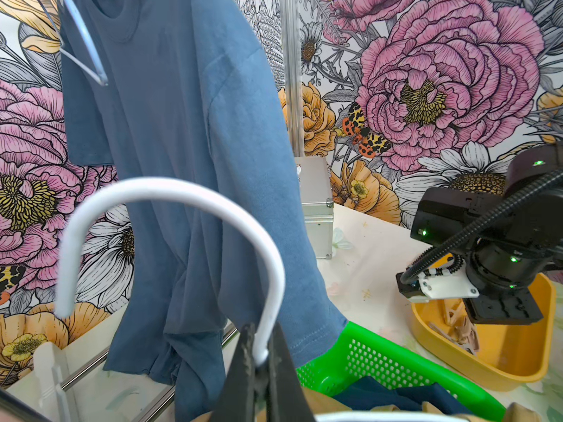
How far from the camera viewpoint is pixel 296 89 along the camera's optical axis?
76.3cm

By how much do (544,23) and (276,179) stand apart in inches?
22.53

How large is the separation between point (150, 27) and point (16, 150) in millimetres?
367

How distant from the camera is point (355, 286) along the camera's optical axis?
55.1 cm

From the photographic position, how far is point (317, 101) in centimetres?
75.0

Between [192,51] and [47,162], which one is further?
[47,162]

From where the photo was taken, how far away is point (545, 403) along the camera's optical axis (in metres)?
0.374

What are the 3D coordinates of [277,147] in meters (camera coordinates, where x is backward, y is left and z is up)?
(-0.145, 0.003, 0.037)

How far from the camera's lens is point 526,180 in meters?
0.241

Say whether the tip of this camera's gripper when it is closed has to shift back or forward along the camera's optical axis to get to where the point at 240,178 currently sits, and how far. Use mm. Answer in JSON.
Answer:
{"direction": "forward", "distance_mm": 47}

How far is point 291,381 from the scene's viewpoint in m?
0.067

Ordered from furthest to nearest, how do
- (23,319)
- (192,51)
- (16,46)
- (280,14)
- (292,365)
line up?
(280,14)
(23,319)
(16,46)
(192,51)
(292,365)

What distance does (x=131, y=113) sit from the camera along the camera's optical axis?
0.941ft

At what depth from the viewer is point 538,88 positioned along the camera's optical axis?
450 millimetres

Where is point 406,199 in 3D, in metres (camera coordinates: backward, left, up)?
(-0.706, -0.355, 0.033)

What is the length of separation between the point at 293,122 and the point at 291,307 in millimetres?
738

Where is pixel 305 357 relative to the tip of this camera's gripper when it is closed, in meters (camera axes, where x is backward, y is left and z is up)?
(-0.091, -0.025, -0.058)

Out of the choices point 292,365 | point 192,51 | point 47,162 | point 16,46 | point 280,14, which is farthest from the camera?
point 280,14

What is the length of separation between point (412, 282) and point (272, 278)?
382mm

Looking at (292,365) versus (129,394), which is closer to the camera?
(292,365)

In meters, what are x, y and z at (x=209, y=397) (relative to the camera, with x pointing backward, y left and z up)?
(-0.369, 0.113, -0.272)

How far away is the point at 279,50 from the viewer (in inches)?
27.50

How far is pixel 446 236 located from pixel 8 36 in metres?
0.669

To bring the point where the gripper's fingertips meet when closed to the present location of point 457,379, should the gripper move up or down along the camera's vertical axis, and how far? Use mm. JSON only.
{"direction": "down", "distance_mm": 148}

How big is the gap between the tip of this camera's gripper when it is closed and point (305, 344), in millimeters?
103

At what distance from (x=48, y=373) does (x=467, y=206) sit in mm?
695

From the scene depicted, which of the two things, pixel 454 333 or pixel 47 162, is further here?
pixel 454 333
